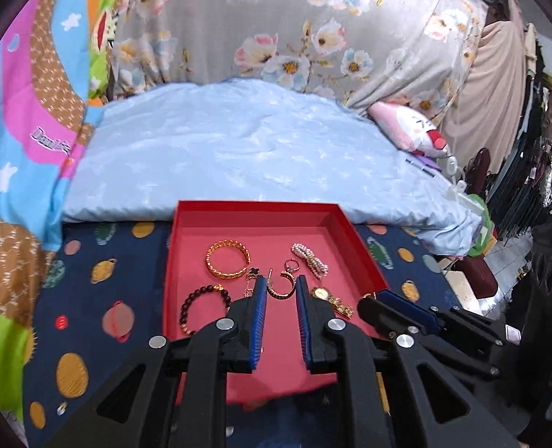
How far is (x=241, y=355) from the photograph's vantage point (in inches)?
2.62

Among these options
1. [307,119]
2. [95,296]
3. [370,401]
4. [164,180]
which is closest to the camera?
[370,401]

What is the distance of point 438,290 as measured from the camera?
1.009 feet

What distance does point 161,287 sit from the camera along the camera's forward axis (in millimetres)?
231

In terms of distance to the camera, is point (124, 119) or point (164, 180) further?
point (124, 119)

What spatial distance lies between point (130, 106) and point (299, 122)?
58.3cm

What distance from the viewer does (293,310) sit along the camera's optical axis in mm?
247

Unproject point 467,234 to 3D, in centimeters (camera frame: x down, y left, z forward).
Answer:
(3.3, -59.9, 51.3)

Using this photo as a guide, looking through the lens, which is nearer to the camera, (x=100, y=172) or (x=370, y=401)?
(x=370, y=401)

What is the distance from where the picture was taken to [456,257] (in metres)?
0.491

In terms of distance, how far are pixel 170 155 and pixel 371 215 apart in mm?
392

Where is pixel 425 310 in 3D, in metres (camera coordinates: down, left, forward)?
(0.062, -0.106, 0.125)

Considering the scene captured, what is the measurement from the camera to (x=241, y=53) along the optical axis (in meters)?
0.749

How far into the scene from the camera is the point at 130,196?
27.7 cm

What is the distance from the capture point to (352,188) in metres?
0.429

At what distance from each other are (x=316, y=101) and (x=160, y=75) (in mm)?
730

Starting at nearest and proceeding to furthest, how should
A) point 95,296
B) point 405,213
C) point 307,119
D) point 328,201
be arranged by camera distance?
point 95,296, point 328,201, point 405,213, point 307,119

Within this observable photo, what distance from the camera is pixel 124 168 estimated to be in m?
0.317

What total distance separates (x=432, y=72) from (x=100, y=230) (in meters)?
1.376

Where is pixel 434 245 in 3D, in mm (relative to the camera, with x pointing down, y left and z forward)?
(57, -405, 468)

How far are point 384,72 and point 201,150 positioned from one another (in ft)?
3.268

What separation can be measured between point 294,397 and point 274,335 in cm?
7.3

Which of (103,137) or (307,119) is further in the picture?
(307,119)
